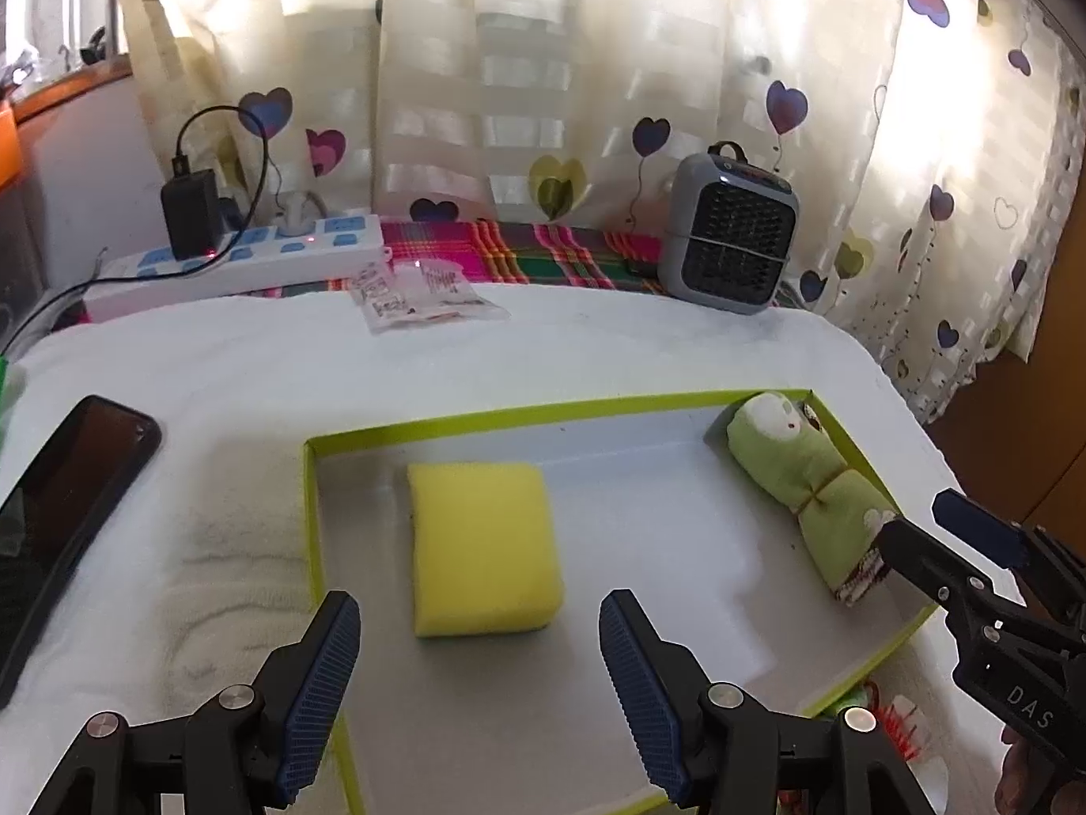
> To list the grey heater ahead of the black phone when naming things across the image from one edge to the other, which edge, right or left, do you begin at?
Right
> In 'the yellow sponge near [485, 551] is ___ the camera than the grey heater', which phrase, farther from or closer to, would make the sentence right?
Closer to
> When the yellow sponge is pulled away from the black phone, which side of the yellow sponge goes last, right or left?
Left
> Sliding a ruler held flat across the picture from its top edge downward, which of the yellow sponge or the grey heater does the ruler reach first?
The grey heater
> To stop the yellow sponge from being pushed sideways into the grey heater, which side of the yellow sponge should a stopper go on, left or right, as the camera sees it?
Right
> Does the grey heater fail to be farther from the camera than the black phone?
No
